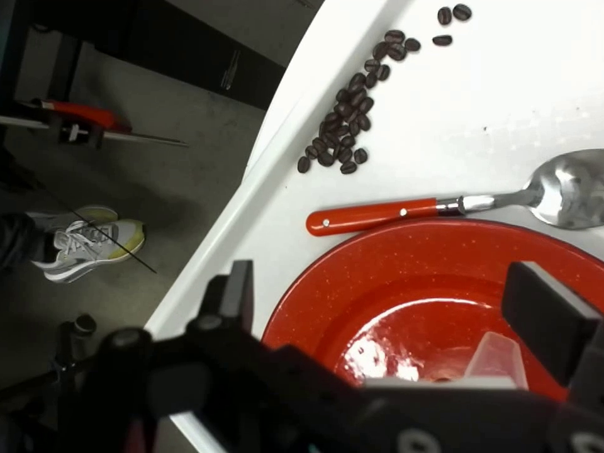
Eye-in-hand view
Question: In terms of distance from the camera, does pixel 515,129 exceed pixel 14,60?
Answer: no

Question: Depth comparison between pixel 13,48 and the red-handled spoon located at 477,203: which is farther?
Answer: pixel 13,48

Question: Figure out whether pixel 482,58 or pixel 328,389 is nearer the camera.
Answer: pixel 328,389

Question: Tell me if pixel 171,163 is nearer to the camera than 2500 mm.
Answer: yes

